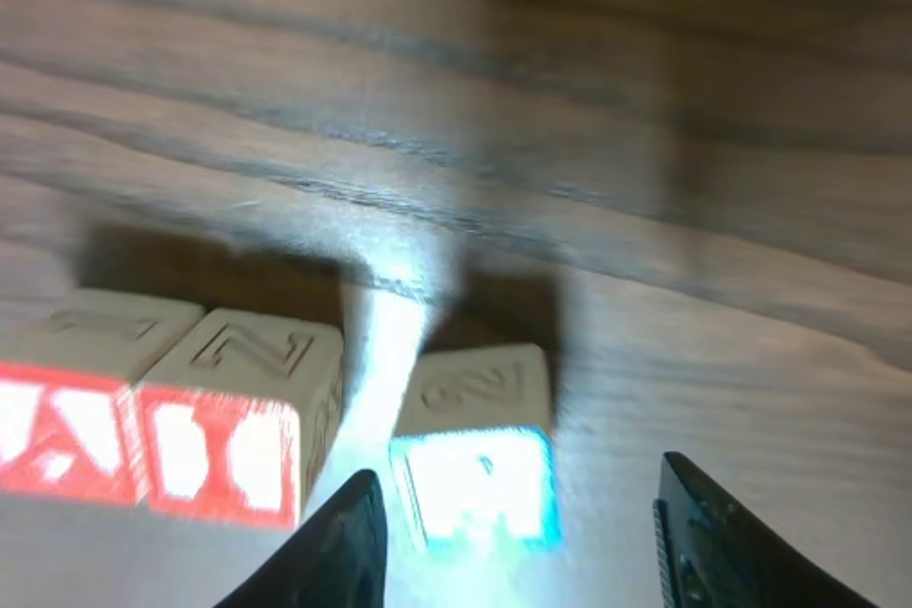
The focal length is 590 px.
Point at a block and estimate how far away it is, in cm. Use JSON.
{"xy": [45, 396], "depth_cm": 10.3}
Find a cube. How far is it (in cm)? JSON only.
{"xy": [472, 464], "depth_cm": 10.7}
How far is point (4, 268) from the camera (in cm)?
12.6
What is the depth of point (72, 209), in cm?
12.0
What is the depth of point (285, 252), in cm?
12.3
